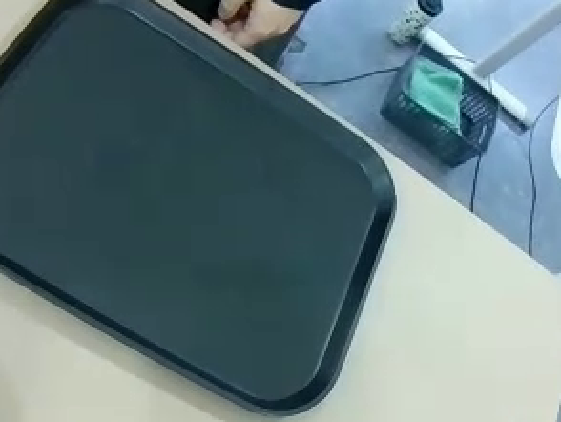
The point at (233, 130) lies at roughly 56.8 centimeters from the camera.
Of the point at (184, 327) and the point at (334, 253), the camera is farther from the point at (334, 253).
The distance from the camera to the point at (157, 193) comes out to 51.9 centimeters.
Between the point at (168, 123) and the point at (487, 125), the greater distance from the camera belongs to the point at (487, 125).
